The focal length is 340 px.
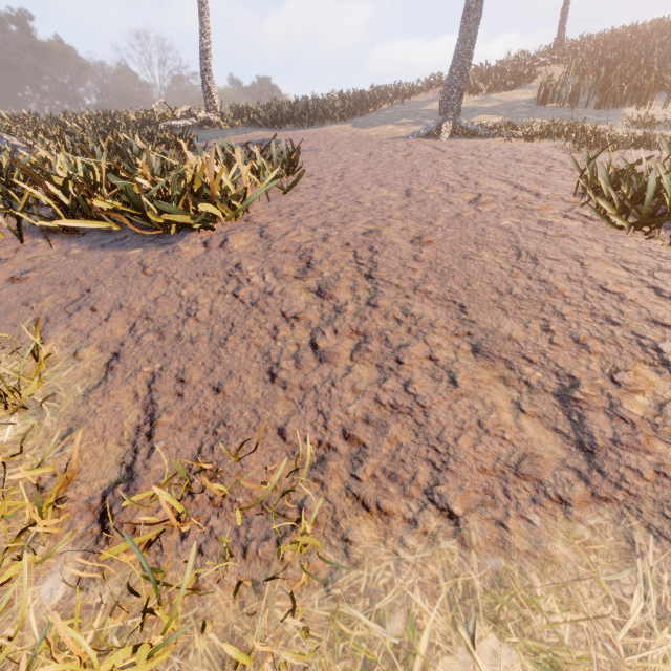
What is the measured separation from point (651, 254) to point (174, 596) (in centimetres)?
511

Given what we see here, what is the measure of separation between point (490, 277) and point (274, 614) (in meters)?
3.30

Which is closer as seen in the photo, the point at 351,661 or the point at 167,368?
the point at 351,661

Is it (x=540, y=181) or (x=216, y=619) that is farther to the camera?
(x=540, y=181)

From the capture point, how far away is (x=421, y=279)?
3570 mm

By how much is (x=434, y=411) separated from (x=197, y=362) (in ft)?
6.73

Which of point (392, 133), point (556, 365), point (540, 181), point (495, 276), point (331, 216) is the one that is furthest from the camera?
point (392, 133)

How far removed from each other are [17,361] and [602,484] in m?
4.72

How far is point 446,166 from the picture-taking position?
808cm

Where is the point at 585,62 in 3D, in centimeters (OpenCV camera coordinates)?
(1373, -1500, 1842)

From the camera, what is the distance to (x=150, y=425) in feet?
8.32

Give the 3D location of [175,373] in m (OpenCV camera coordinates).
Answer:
(-1.39, 0.33, 2.91)

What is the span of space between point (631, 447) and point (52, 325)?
503 cm

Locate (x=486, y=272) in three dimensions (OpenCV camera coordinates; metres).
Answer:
(1.61, -0.67, 3.56)

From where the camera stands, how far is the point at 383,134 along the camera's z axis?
13.4 meters

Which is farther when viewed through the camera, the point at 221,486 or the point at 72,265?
the point at 72,265

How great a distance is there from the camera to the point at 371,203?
566 cm

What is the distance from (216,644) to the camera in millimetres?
1533

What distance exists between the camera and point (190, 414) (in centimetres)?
258

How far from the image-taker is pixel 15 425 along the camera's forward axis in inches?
103

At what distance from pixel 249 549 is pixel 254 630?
35 cm

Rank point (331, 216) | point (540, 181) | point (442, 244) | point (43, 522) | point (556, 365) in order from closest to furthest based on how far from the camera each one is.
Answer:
point (43, 522) → point (556, 365) → point (442, 244) → point (331, 216) → point (540, 181)

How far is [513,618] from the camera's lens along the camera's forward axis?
5.00 ft
